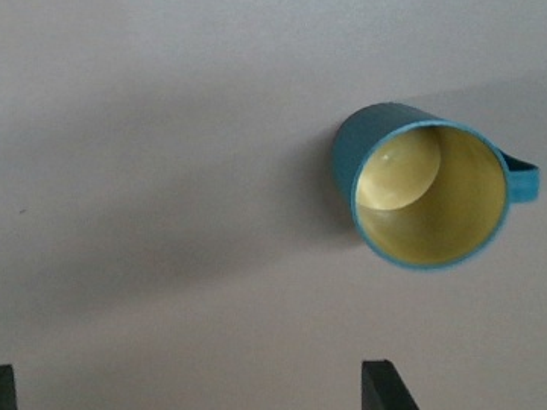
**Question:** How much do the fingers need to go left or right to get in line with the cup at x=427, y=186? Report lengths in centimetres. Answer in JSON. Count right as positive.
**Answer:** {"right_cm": 14.8}

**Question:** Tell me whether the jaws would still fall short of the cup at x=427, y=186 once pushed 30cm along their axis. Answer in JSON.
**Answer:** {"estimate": false}

